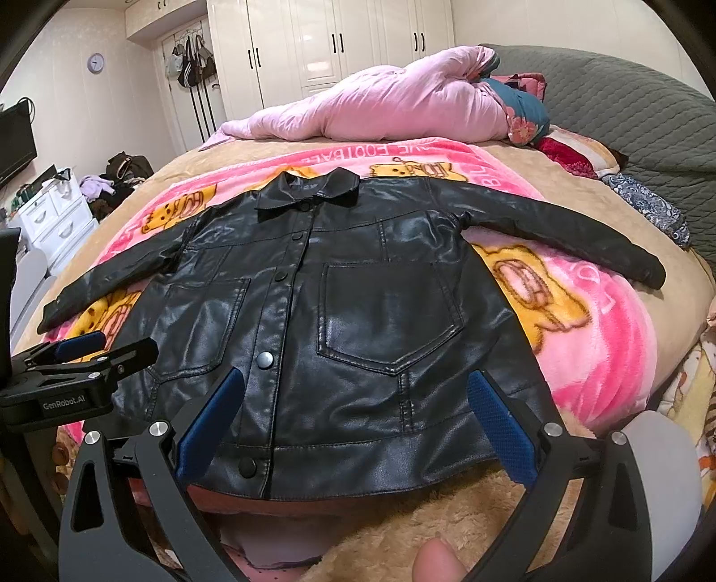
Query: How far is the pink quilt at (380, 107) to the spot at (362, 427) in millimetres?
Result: 915 millimeters
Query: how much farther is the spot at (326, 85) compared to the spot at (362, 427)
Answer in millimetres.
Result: 1905 millimeters
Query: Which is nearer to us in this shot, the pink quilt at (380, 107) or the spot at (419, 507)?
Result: the spot at (419, 507)
